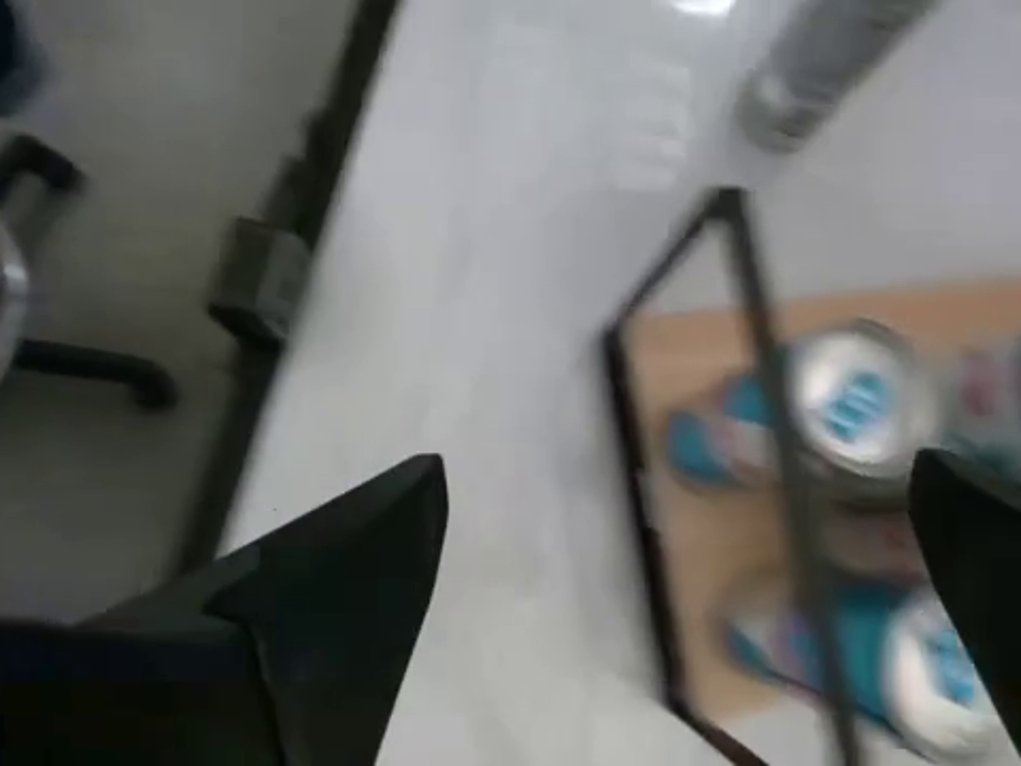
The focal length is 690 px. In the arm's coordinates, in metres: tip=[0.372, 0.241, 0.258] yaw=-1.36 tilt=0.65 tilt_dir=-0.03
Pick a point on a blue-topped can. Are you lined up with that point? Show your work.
Blue-topped can: pixel (860, 384)
Spot straight below the gripper: (547, 549)
Offset right in the picture ≈ 0.090 m
Offset up in the picture ≈ 0.049 m
Picture right, in the arm's axes = (cos(yaw), sin(yaw)) = (cos(-1.36), sin(-1.36)) = (0.209, -0.978)
Picture up, in the arm's axes = (-sin(yaw), cos(yaw)) = (0.978, 0.209)
Move = offset right · picture right + offset up · picture up = 0.090 · (0.209, -0.978) + 0.049 · (0.978, 0.209) = (0.067, -0.078) m
New position = tip + move = (0.372, 0.241) + (0.067, -0.078) = (0.439, 0.163) m
Distance to move = √(0.067² + (-0.078)²) = 0.103 m
Lined up (within 0.02 m)? 0.103 ≥ 0.02, so no
